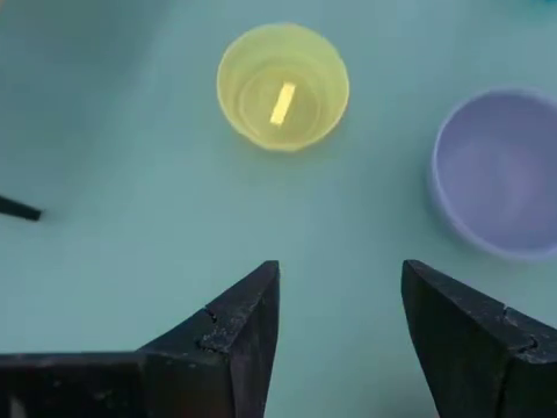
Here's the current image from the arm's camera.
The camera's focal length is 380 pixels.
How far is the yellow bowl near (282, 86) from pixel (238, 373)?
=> approx 35.2 cm
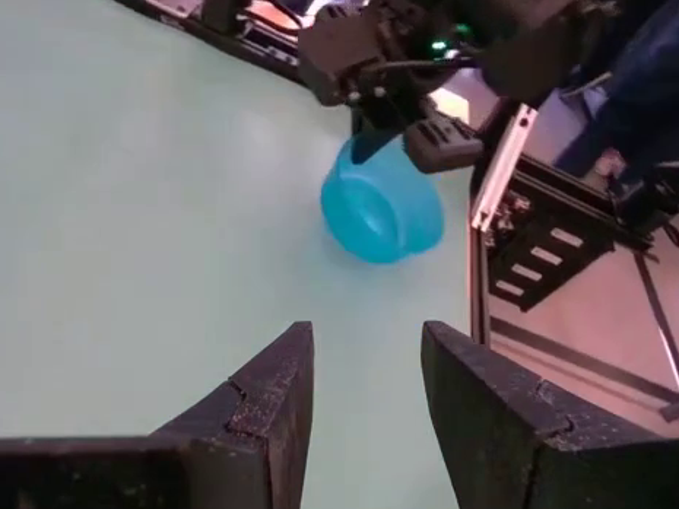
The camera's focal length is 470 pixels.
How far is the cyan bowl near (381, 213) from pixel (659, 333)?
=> approx 210.8 cm
